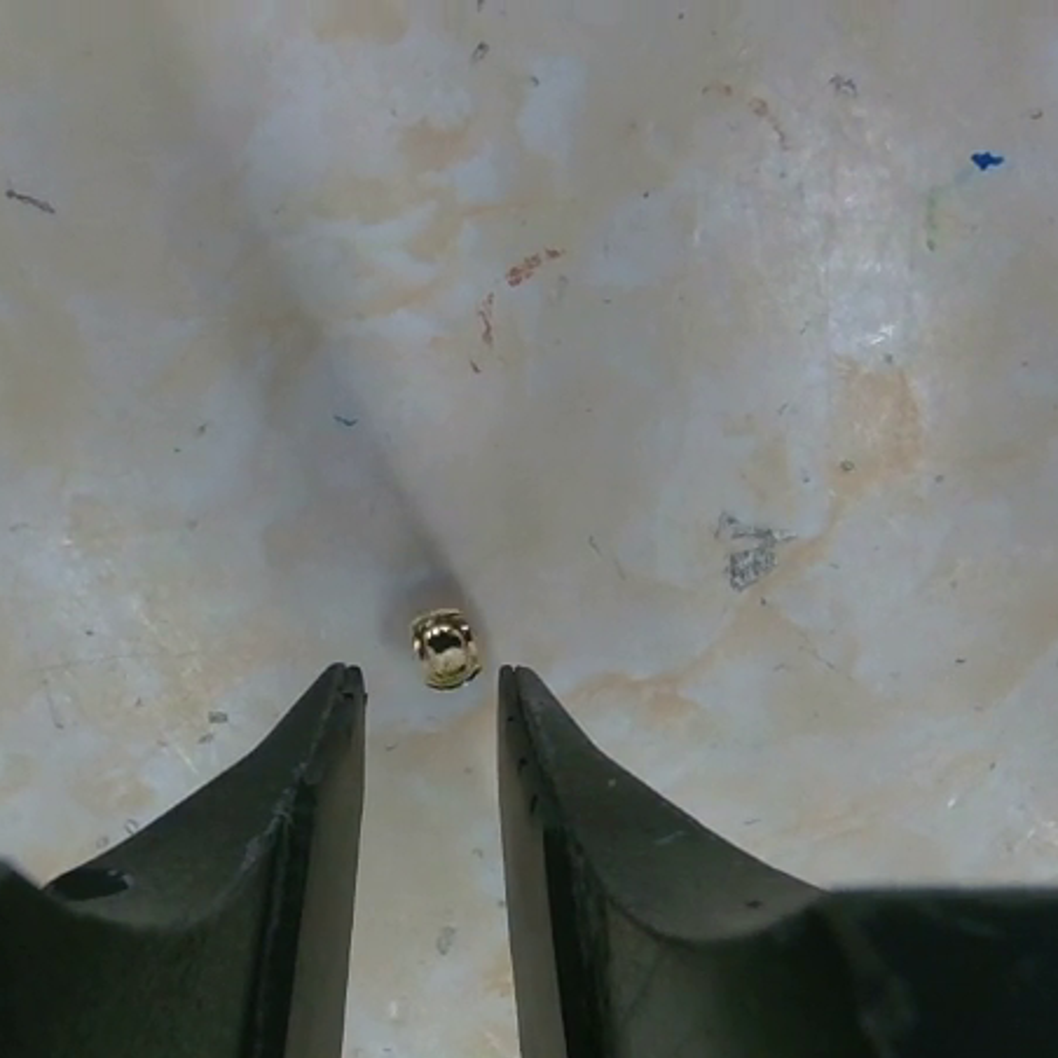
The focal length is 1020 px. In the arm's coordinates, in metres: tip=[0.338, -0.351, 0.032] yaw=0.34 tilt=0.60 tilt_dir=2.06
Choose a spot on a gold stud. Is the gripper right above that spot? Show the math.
Gold stud: pixel (443, 633)
Spot straight below the gripper: (437, 656)
Offset right in the image ≈ 0.001 m
Offset up in the image ≈ 0.005 m
Image right, in the arm's axes = (cos(yaw), sin(yaw)) = (cos(0.34), sin(0.34)) = (0.943, 0.333)
Image up, in the arm's axes = (-sin(yaw), cos(yaw)) = (-0.333, 0.943)
Move = offset right × image right + offset up × image up = 0.001 × (0.943, 0.333) + 0.005 × (-0.333, 0.943) = (-0.001, 0.005) m
Target = tip + move = (0.338, -0.351) + (-0.001, 0.005) = (0.337, -0.346) m
Length of the move = √((-0.001)² + 0.005²) = 0.005 m
Lined up (within 0.02 m)? 0.005 < 0.02, so yes
